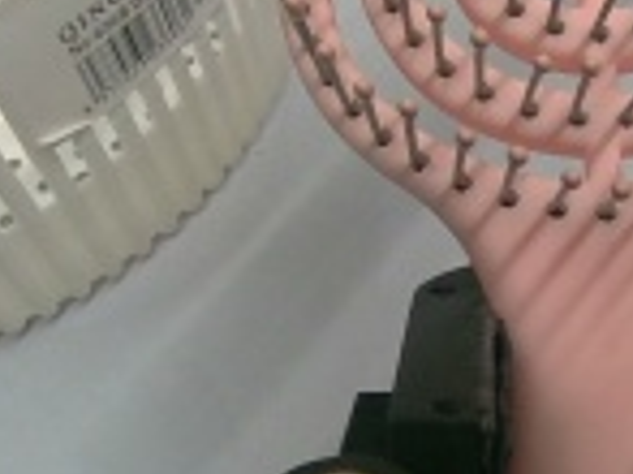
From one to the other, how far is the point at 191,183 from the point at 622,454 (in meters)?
0.146

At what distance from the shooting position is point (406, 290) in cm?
20.4

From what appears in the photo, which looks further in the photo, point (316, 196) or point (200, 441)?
point (316, 196)

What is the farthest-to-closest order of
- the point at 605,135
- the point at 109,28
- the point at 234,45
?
the point at 234,45, the point at 109,28, the point at 605,135

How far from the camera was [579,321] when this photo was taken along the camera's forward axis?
0.086 meters

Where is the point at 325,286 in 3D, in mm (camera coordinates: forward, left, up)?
(209, -3, -11)

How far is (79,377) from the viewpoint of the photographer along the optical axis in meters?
0.207

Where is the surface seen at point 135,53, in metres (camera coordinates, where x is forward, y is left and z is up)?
(0.183, 0.032, 0.033)

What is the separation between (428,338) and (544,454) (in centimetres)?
1.6

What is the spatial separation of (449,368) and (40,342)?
0.149 m

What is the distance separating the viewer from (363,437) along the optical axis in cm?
8.6

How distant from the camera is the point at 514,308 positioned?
0.089m

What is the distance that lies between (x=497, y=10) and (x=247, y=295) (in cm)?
13.5

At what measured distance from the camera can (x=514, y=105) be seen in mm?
83

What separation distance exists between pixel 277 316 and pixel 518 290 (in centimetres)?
12.1

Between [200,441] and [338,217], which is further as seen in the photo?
[338,217]

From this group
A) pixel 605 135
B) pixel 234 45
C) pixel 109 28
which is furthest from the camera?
pixel 234 45

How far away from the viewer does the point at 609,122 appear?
8.2 cm

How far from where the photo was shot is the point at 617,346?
0.279ft

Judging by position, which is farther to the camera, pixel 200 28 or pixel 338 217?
pixel 338 217

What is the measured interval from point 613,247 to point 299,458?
0.113 meters

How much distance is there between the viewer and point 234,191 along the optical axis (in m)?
0.230

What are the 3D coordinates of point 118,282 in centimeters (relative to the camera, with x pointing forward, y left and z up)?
(21.9, 4.2, -1.0)
